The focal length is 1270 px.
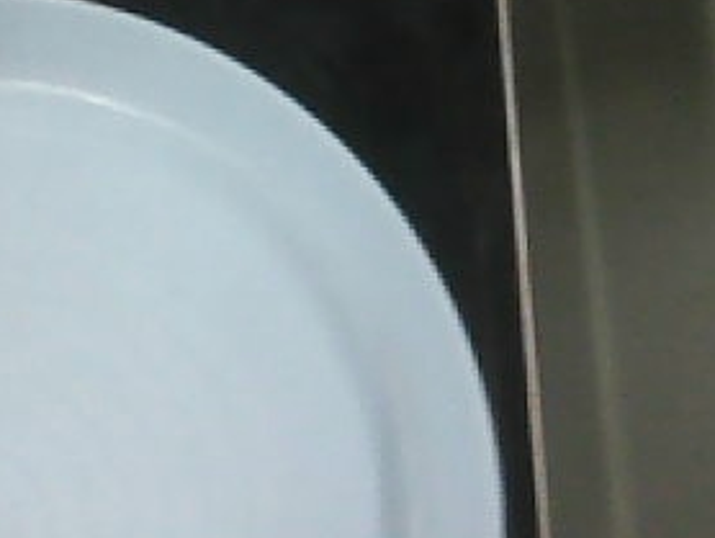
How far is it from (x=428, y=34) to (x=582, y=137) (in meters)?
0.813

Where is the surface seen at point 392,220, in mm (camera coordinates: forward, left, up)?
(214, -6, 8)

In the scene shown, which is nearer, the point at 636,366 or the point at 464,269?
the point at 464,269

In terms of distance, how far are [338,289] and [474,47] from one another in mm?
50

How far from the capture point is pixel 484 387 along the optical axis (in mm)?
217

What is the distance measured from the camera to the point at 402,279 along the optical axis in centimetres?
21.4

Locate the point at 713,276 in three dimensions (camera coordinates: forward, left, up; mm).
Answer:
(967, -267, -6)

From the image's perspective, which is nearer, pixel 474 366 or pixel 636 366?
pixel 474 366

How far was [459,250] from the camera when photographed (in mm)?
224

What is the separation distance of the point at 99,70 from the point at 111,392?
60 mm

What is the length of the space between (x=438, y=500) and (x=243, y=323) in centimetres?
4.9

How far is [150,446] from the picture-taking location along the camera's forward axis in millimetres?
228

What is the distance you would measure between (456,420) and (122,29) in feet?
0.307

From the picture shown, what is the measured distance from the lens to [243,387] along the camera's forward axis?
0.750ft

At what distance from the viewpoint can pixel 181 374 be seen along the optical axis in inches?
9.06

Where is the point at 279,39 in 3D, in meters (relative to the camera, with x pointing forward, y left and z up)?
(0.235, 0.014, 0.042)

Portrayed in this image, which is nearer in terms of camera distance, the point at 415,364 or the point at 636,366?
the point at 415,364

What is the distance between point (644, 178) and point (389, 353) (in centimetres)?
81.6

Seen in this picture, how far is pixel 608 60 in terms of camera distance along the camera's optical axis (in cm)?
102.3

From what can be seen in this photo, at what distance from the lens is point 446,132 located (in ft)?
0.750

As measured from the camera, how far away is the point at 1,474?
0.228 m
